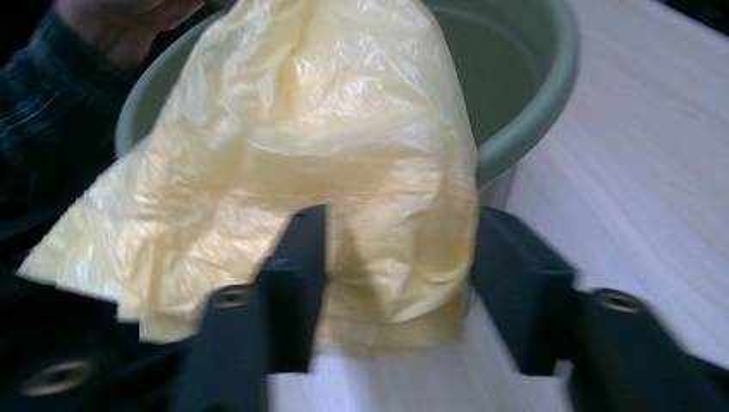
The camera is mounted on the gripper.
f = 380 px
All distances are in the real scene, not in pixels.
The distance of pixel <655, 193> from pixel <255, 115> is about thirty-three centimetres.
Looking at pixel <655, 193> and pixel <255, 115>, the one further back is pixel <655, 193>.
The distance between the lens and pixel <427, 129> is thirteen centimetres.
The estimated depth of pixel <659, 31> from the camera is forty-four centimetres.
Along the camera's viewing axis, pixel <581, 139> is thirty-seven centimetres out.
